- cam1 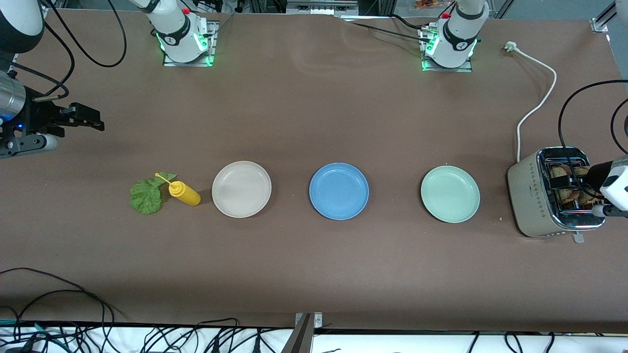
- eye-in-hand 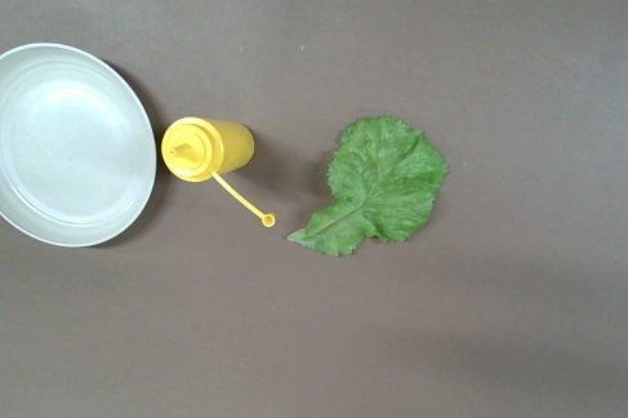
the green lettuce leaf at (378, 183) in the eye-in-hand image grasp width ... 4 in
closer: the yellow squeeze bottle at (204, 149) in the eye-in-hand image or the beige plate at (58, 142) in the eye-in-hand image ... The yellow squeeze bottle
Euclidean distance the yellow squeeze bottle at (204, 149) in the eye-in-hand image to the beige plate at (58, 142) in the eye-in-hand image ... 9 in
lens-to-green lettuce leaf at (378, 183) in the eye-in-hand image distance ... 20 in
